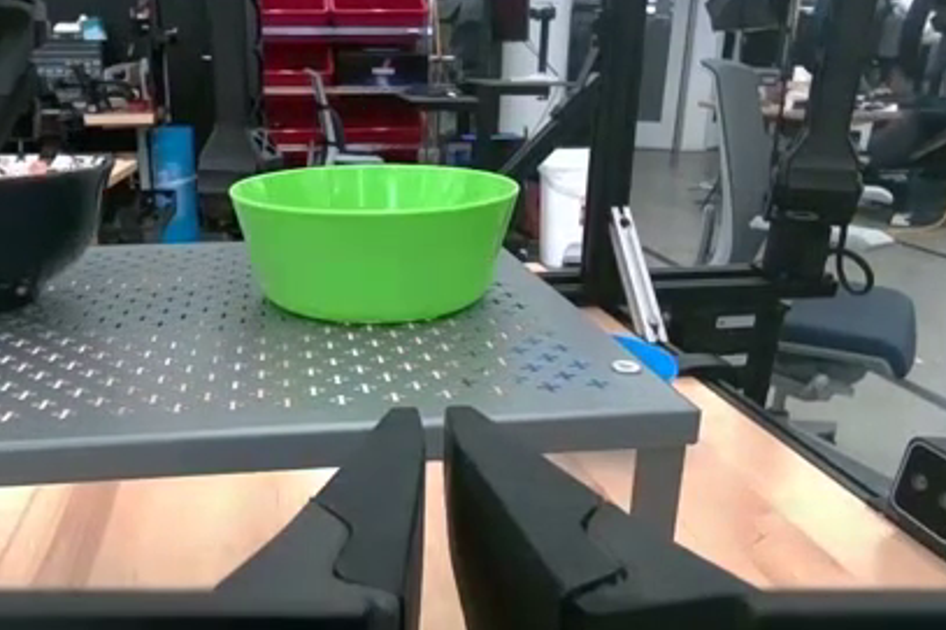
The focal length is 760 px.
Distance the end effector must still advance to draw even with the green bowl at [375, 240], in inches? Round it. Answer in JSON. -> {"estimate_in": 6}
